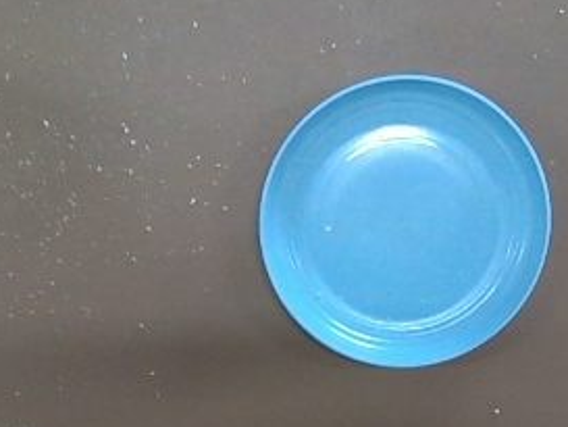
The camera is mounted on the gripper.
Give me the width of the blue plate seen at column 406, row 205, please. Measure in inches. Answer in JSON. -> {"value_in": 7.8}
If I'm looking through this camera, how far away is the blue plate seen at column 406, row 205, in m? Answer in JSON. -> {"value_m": 0.563}
